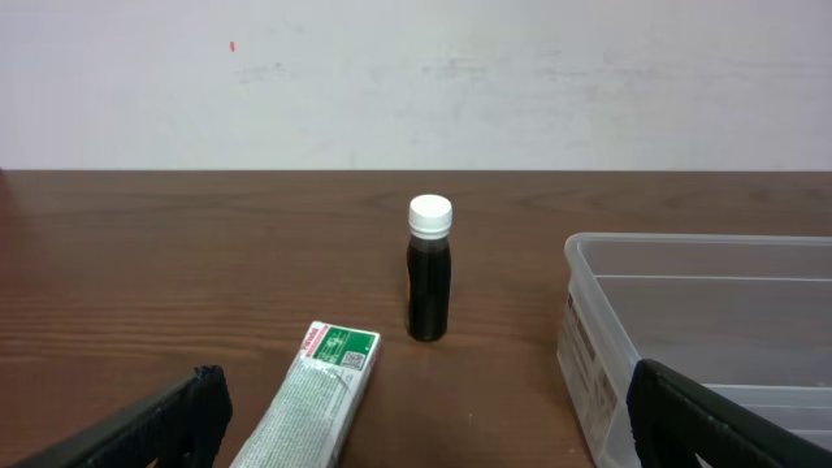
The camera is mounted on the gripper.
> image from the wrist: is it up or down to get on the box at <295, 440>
down
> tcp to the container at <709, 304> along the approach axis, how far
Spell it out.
eighteen centimetres
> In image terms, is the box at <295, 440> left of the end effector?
yes
